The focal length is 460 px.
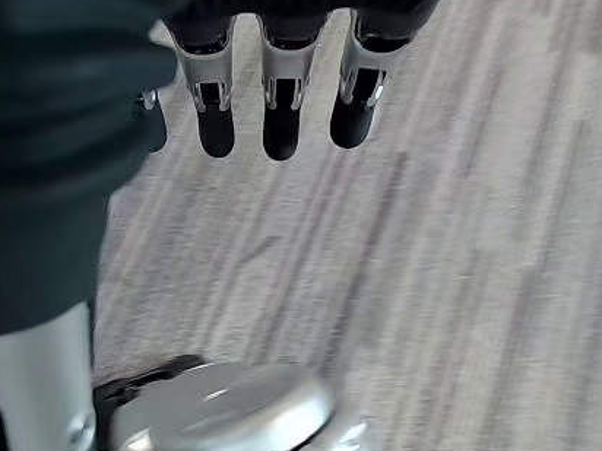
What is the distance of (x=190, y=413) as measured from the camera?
249 millimetres

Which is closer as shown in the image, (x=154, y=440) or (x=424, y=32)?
(x=154, y=440)

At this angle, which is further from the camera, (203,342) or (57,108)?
(203,342)

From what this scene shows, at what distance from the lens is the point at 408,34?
102 millimetres

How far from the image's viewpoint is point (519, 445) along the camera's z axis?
0.464 m

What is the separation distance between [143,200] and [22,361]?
18.68 inches

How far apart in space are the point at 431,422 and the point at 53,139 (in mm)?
485

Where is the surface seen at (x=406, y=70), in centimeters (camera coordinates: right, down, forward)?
(12.6, -18.7, 59.9)

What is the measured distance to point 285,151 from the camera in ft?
0.615

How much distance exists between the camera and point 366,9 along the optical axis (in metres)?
0.086

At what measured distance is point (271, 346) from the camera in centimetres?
46.8

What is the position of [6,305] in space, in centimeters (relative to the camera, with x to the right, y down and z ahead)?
(-3.6, 1.0, 5.2)

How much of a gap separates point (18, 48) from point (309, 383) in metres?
0.249

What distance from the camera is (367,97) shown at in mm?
162

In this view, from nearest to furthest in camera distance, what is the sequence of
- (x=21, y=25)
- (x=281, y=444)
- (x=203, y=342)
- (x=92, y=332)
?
(x=21, y=25)
(x=92, y=332)
(x=281, y=444)
(x=203, y=342)

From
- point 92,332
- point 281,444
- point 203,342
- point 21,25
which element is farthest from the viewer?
point 203,342

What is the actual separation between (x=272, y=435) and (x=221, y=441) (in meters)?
0.027

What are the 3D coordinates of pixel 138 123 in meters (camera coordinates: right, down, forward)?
(-0.021, -0.013, 0.058)

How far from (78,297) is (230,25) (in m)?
0.078

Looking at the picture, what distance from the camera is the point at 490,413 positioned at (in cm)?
46.9

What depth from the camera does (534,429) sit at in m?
0.470

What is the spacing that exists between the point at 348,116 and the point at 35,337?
0.144 metres
